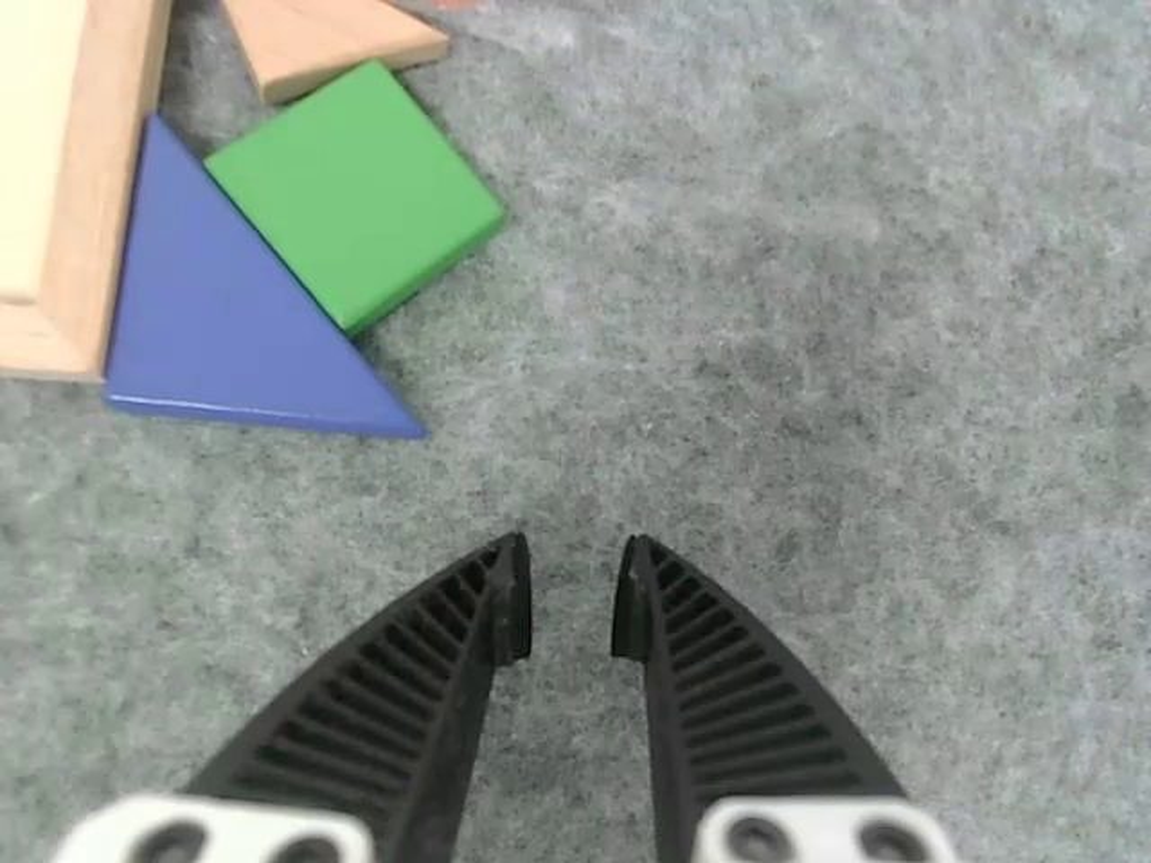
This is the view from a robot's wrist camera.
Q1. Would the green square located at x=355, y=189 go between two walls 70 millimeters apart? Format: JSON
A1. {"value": true}

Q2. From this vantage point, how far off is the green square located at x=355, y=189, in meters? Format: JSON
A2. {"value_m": 0.137}

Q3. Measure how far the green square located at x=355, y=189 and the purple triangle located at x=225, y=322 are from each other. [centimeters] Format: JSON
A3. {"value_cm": 3.1}

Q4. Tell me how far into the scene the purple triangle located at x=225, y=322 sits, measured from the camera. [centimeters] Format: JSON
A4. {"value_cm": 12.8}

